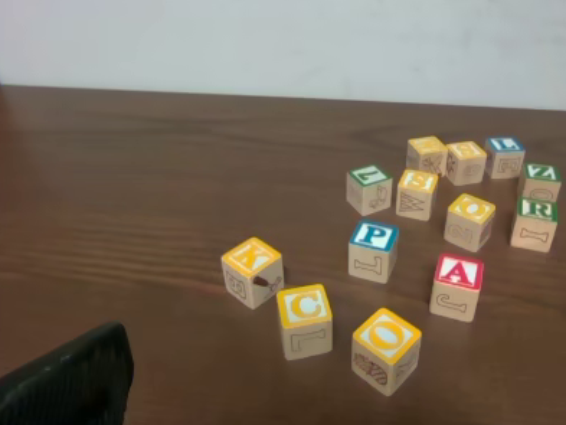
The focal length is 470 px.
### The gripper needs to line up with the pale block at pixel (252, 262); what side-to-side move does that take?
66 millimetres left

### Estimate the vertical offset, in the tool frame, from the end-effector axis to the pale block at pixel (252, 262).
111 millimetres down

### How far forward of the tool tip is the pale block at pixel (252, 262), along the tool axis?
186 millimetres

